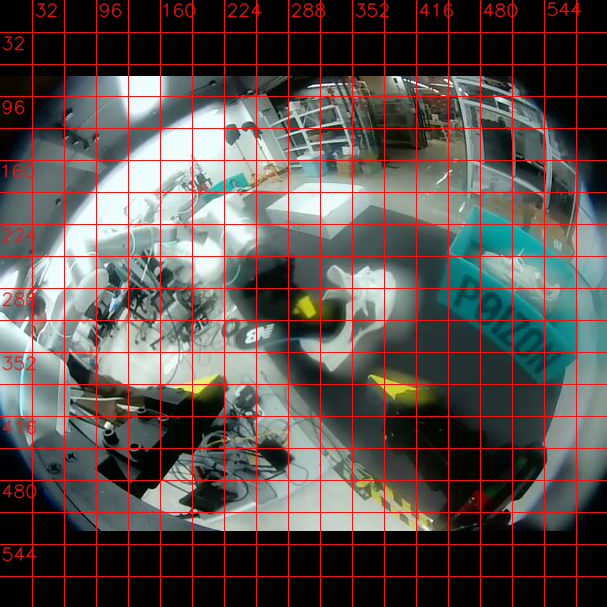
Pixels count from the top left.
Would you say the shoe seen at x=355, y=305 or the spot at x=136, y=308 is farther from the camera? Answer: The spot at x=136, y=308
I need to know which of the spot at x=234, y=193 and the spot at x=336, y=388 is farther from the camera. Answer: The spot at x=234, y=193
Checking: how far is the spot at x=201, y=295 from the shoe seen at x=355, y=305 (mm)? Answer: 2032mm
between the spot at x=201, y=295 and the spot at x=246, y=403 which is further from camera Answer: The spot at x=201, y=295
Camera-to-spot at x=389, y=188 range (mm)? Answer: 2238mm
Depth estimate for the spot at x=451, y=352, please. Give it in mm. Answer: 335mm
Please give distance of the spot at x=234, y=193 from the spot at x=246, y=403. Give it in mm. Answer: 1440mm
